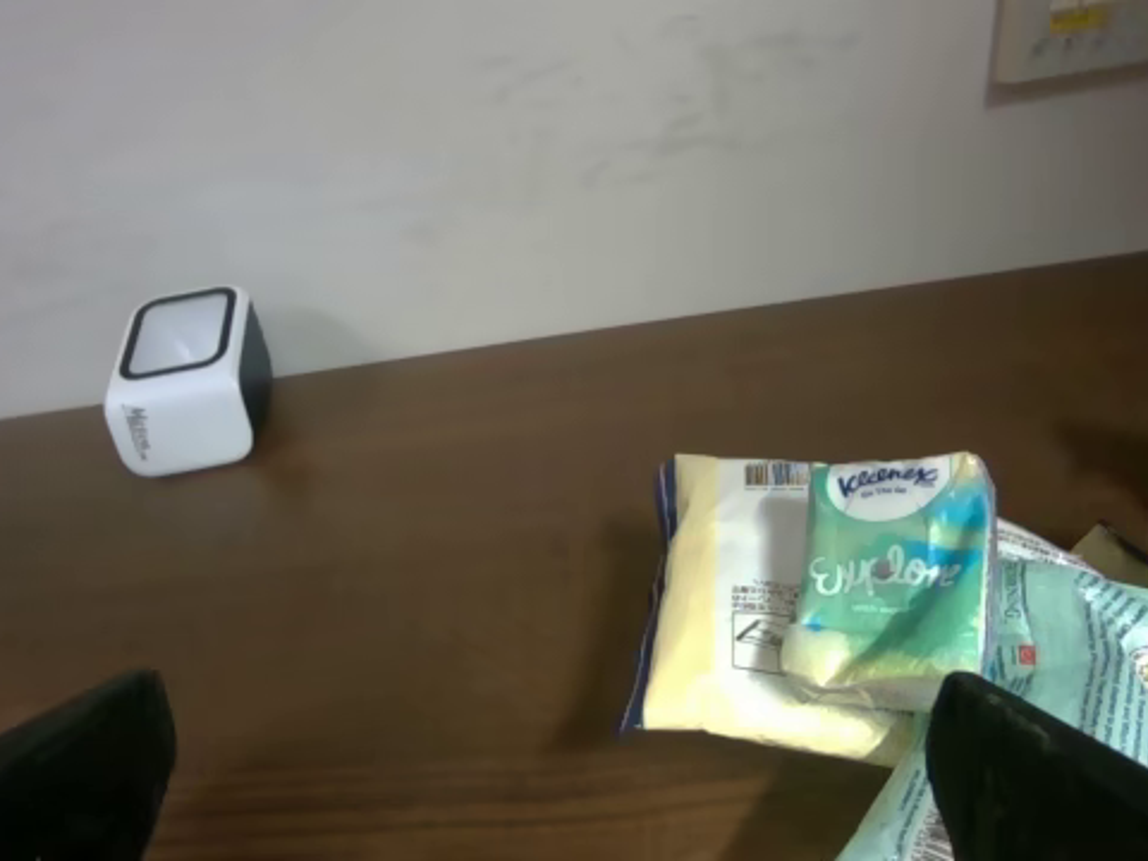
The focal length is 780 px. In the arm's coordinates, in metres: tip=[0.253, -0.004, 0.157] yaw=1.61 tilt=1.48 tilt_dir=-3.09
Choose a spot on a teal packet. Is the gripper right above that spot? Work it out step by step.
Teal packet: at (1127, 670)
Where the gripper would land: below the picture
Gap right in the picture ≈ 0.132 m
Gap up in the picture ≈ 0.074 m
Picture right, in the arm's axes = (cos(yaw), sin(yaw)) = (cos(1.61), sin(1.61)) = (-0.039, 0.999)
Picture up, in the arm's axes = (-sin(yaw), cos(yaw)) = (-0.999, -0.039)
Move = gap right × picture right + gap up × picture up = 0.132 × (-0.039, 0.999) + 0.074 × (-0.999, -0.039) = (-0.079, 0.129) m
New position = tip + move = (0.253, -0.004) + (-0.079, 0.129) = (0.174, 0.125) m
Length of the move = √((-0.079)² + 0.129²) = 0.151 m
Lined up (within 0.02 m)? 0.151 ≥ 0.02, so no
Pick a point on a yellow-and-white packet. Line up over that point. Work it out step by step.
Yellow-and-white packet: at (745, 601)
Where the gripper would land: below the picture
Gap right in the picture ≈ 0.048 m
Gap up in the picture ≈ 0.126 m
Picture right, in the arm's axes = (cos(yaw), sin(yaw)) = (cos(1.61), sin(1.61)) = (-0.039, 0.999)
Picture up, in the arm's axes = (-sin(yaw), cos(yaw)) = (-0.999, -0.039)
Move = gap right × picture right + gap up × picture up = 0.048 × (-0.039, 0.999) + 0.126 × (-0.999, -0.039) = (-0.128, 0.043) m
New position = tip + move = (0.253, -0.004) + (-0.128, 0.043) = (0.125, 0.039) m
Length of the move = √((-0.128)² + 0.043²) = 0.135 m
Lined up before the move (within 0.02 m)? 0.135 ≥ 0.02, so no
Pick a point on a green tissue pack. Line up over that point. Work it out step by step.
Green tissue pack: at (893, 575)
Where the gripper would land: below the picture
Gap right in the picture ≈ 0.087 m
Gap up in the picture ≈ 0.109 m
Picture right, in the arm's axes = (cos(yaw), sin(yaw)) = (cos(1.61), sin(1.61)) = (-0.039, 0.999)
Picture up, in the arm's axes = (-sin(yaw), cos(yaw)) = (-0.999, -0.039)
Move = gap right × picture right + gap up × picture up = 0.087 × (-0.039, 0.999) + 0.109 × (-0.999, -0.039) = (-0.112, 0.083) m
New position = tip + move = (0.253, -0.004) + (-0.112, 0.083) = (0.141, 0.079) m
Length of the move = √((-0.112)² + 0.083²) = 0.139 m
Lined up before the move (within 0.02 m)? 0.139 ≥ 0.02, so no
